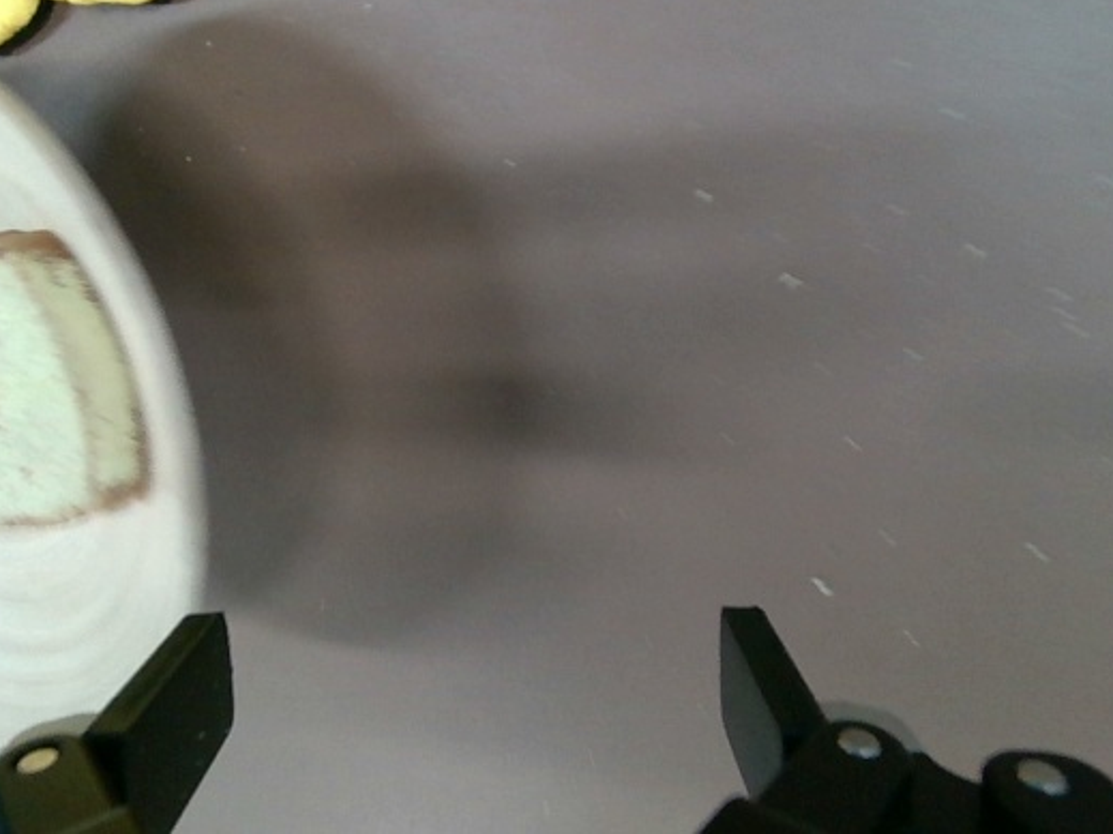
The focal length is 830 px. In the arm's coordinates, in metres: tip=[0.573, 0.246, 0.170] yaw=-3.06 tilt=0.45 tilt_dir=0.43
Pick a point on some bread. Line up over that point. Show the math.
Bread: pixel (1, 386)
Spot straight below the gripper: (683, 369)
Gap right in the picture ≈ -0.236 m
Gap up in the picture ≈ -0.002 m
Picture right, in the arm's axes = (cos(yaw), sin(yaw)) = (cos(-3.06), sin(-3.06)) = (-0.997, -0.082)
Picture up, in the arm's axes = (-sin(yaw), cos(yaw)) = (0.082, -0.997)
Move = gap right × picture right + gap up × picture up = -0.236 × (-0.997, -0.082) + (-0.002) × (0.082, -0.997) = (0.235, 0.021) m
Goal = tip + move = (0.573, 0.246) + (0.235, 0.021) = (0.808, 0.267) m
Distance to move = √(0.235² + 0.021²) = 0.236 m
Already lined up (within 0.02 m)? 0.236 ≥ 0.02, so no
